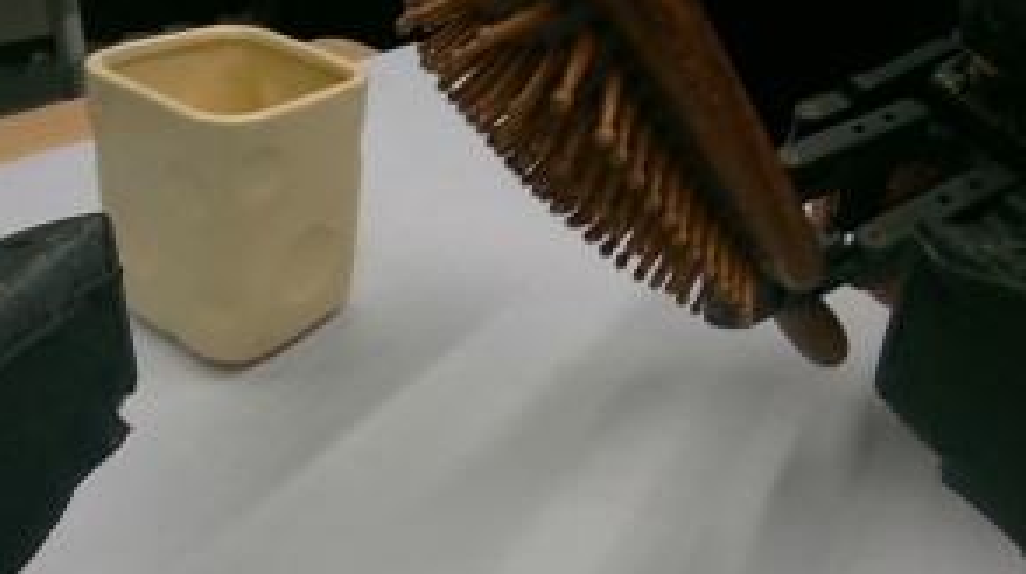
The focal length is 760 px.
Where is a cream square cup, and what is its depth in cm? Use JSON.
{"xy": [232, 232], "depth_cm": 26.1}
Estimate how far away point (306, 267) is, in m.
0.299
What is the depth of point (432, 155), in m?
0.488
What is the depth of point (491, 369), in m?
0.325
